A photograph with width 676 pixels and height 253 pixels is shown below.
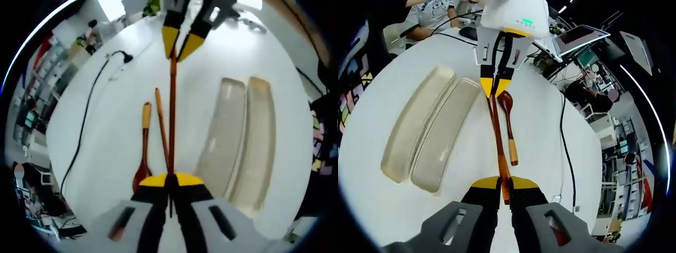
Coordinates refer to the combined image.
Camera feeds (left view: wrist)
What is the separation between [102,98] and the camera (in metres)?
0.260

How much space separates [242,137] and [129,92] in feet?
0.819

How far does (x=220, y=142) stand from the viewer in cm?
15.5

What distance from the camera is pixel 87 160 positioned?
0.197 metres

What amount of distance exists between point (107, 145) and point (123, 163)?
0.058 meters

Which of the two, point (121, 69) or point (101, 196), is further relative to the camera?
point (121, 69)

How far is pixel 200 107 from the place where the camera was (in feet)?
0.605

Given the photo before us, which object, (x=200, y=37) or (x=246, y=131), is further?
(x=246, y=131)

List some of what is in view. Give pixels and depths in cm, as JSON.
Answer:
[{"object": "chopsticks", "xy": [172, 105], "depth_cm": 13.3}]

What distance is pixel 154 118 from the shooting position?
196 mm

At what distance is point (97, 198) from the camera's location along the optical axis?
0.156 meters

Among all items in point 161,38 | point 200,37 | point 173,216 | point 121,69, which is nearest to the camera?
point 200,37

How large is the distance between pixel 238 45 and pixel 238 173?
1.196 ft

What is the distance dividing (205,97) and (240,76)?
0.105m

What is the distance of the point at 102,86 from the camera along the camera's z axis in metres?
0.287

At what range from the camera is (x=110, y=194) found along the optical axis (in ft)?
0.515

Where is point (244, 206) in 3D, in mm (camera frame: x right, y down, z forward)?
(109, 123, 105)

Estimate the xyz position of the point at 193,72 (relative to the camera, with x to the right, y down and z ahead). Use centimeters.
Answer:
(4.6, -11.5, 22.0)
